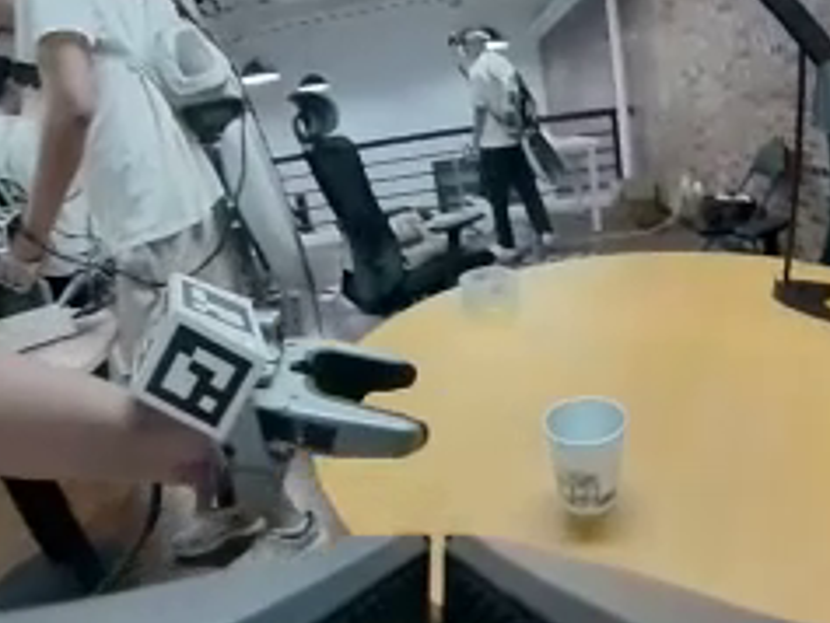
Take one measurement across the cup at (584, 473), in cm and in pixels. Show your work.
Real size: about 10.3 cm
Endpoints: (584, 400), (584, 516)
Size in pixels = 516 - 400 = 116 px
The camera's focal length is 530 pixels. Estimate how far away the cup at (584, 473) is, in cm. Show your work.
Depth = focal length * real size / size in pixels = 530 * 10.3 / 116 = 47.1 cm
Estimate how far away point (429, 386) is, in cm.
71.4
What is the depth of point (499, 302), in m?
0.97
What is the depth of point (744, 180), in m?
2.81
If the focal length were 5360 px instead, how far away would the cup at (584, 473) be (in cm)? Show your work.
Depth = focal length * real size / size in pixels = 5360 * 10.3 / 116 = 475.9 cm
